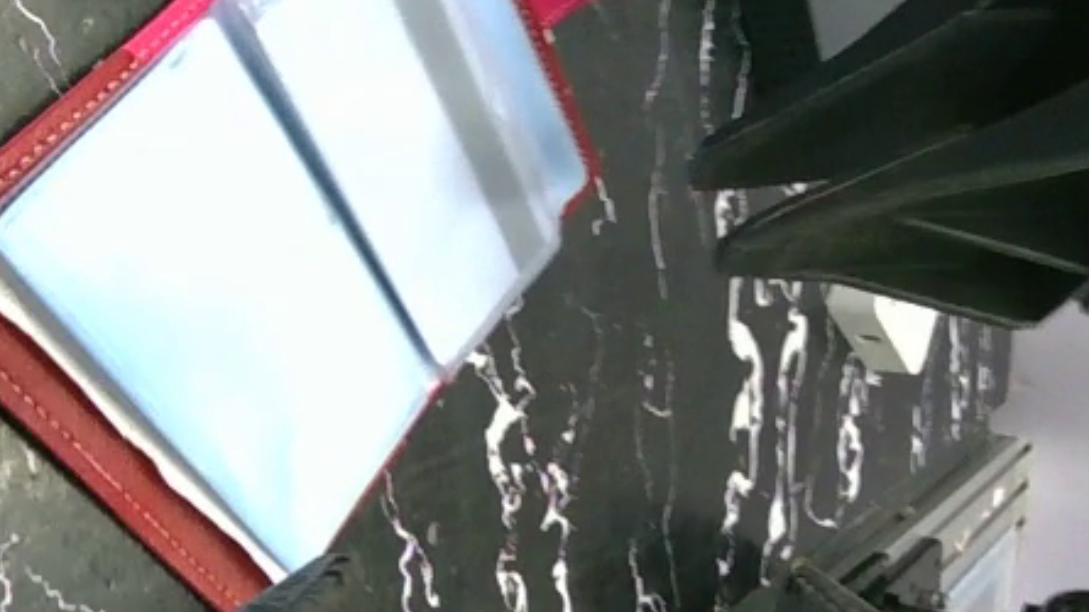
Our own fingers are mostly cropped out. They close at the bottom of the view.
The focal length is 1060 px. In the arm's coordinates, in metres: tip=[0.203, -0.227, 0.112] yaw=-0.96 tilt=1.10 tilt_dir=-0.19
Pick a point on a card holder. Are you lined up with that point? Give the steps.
Card holder: pixel (221, 314)
Going straight down, the gripper lands at: (183, 496)
Error right in the image ≈ 0.010 m
Error up in the image ≈ 0.033 m
Image right, in the arm's axes = (cos(yaw), sin(yaw)) = (cos(-0.96), sin(-0.96)) = (0.574, -0.819)
Image up, in the arm's axes = (-sin(yaw), cos(yaw)) = (0.819, 0.574)
Move = error right × image right + error up × image up = 0.010 × (0.574, -0.819) + 0.033 × (0.819, 0.574) = (0.033, 0.011) m
Target = tip + move = (0.203, -0.227) + (0.033, 0.011) = (0.236, -0.216) m
Distance to move = √(0.033² + 0.011²) = 0.035 m
Lined up (within 0.02 m)? 0.035 ≥ 0.02, so no
